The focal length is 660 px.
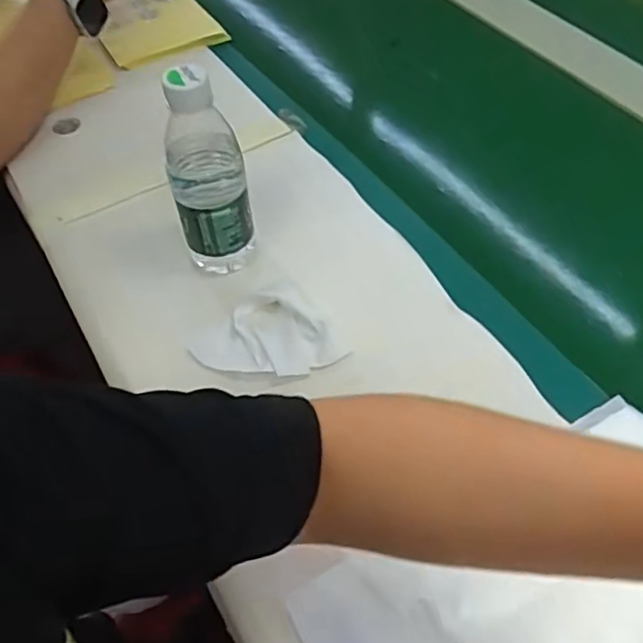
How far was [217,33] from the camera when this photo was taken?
78.9 centimetres

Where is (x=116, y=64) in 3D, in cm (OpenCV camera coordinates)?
(-24.7, -31.0, 79.4)

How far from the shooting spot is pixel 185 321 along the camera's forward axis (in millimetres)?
600

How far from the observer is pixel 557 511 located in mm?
237

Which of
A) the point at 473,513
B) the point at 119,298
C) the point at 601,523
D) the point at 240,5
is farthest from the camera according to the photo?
the point at 240,5

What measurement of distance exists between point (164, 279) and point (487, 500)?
39.9 centimetres

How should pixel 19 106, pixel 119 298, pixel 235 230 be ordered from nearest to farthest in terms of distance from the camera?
pixel 235 230
pixel 119 298
pixel 19 106

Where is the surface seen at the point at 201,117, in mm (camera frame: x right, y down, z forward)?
(-90, -153, 493)

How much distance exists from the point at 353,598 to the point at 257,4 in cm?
157.0

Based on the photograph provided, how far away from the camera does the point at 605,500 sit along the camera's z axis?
0.747ft

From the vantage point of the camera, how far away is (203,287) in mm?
582

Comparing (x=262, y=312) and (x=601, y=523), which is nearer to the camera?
(x=601, y=523)

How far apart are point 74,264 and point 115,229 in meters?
0.048

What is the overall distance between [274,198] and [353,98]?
1269 millimetres

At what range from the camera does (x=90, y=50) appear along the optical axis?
760 mm

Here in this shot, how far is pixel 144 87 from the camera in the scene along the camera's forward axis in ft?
2.475

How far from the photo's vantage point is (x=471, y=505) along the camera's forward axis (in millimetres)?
258

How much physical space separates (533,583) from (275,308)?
0.912 feet

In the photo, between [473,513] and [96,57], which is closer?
[473,513]

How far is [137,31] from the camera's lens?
809 millimetres

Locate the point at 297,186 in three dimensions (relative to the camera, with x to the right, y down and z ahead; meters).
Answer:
(-0.023, -0.128, 0.621)

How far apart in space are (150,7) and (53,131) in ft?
0.810

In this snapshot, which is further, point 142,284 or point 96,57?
point 96,57
